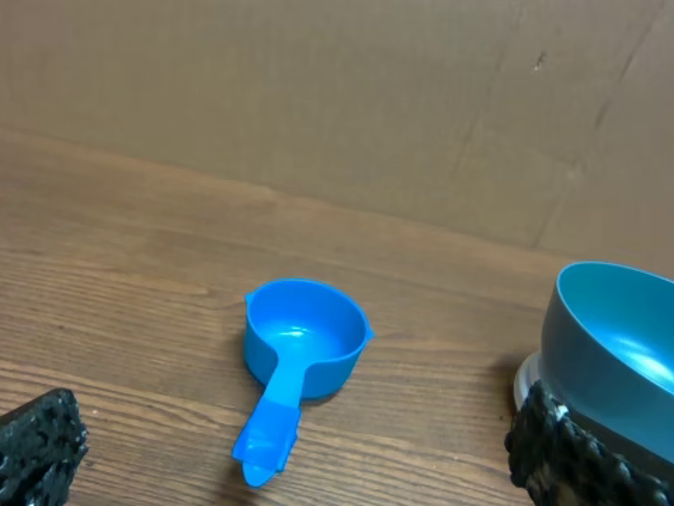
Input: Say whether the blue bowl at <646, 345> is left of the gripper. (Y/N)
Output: N
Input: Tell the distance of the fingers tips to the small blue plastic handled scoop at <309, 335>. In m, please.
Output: 0.270 metres
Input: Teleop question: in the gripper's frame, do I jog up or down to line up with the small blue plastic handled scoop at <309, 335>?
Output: down
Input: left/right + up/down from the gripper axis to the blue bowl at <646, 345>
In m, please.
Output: right by 0.280 metres, down by 0.158 metres
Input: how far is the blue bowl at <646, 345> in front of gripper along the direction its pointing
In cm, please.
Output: 23.0 centimetres
